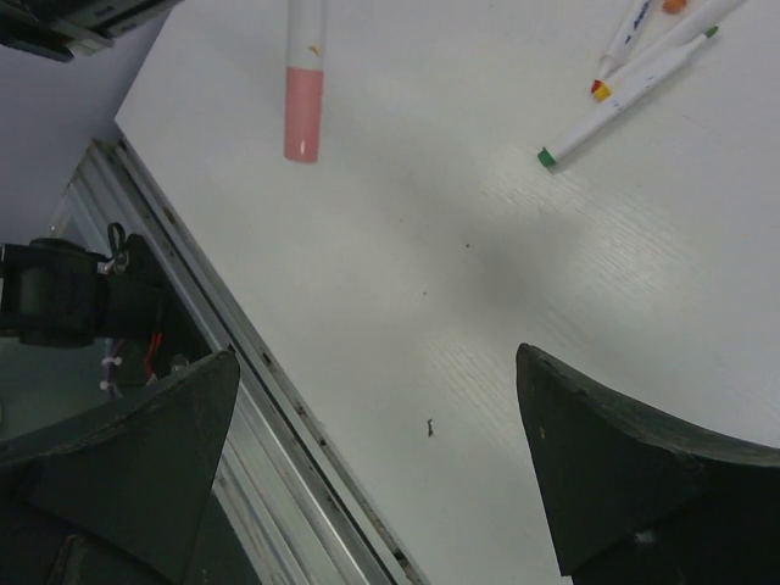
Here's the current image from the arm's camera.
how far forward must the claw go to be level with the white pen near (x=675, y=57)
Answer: 18.7 centimetres from the fingertips.
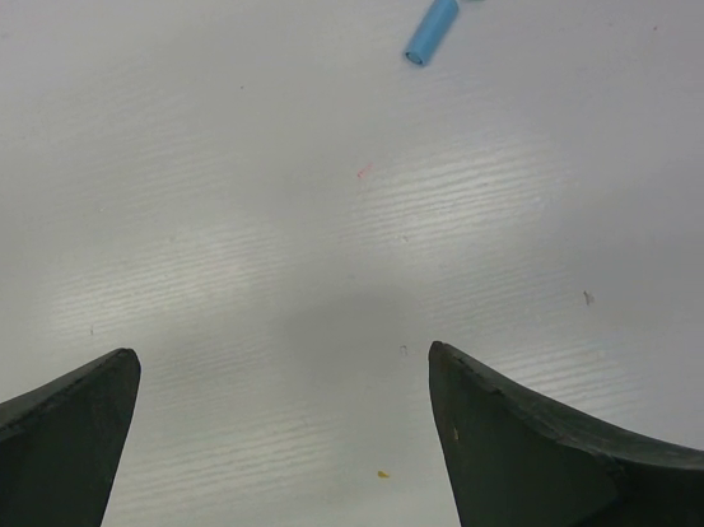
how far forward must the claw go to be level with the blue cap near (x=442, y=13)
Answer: 17.0 centimetres from the fingertips.
